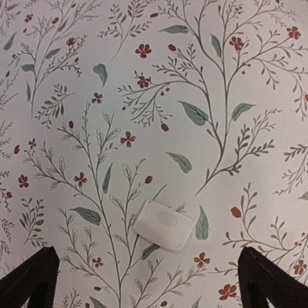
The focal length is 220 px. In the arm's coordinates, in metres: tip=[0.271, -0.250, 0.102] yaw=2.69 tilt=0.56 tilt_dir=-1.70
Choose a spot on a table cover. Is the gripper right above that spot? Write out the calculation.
Table cover: pixel (245, 71)
Going straight down, the gripper lands at: (168, 220)
Gap right in the image ≈ 0.076 m
Gap up in the image ≈ 0.137 m
Image right, in the arm's axes = (cos(yaw), sin(yaw)) = (cos(2.69), sin(2.69)) = (-0.900, 0.436)
Image up, in the arm's axes = (-sin(yaw), cos(yaw)) = (-0.436, -0.900)
Move = gap right × image right + gap up × image up = 0.076 × (-0.900, 0.436) + 0.137 × (-0.436, -0.900) = (-0.128, -0.090) m
New position = tip + move = (0.271, -0.250) + (-0.128, -0.090) = (0.143, -0.340) m
Length of the move = √((-0.128)² + (-0.090)²) = 0.156 m
Lined up (within 0.02 m)? 0.156 ≥ 0.02, so no
